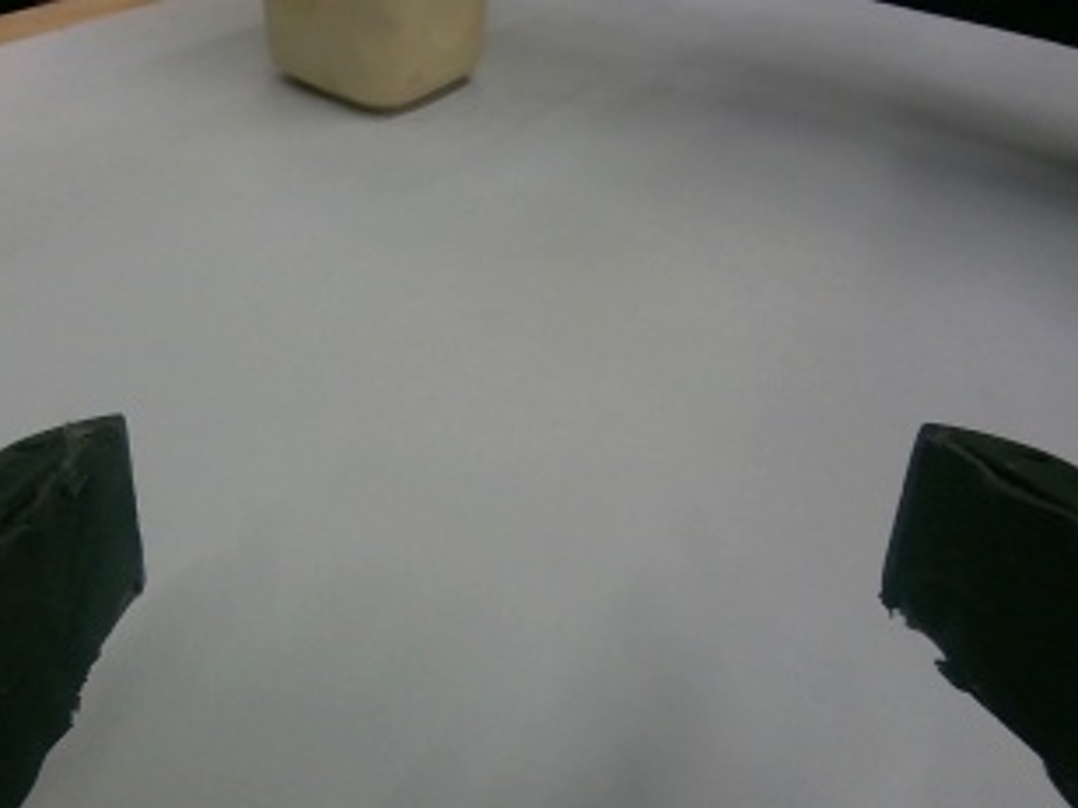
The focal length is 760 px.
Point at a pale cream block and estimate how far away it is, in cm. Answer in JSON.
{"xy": [383, 54], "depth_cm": 31.7}
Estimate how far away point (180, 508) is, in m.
0.182
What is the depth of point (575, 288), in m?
0.256
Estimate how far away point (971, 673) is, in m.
0.075
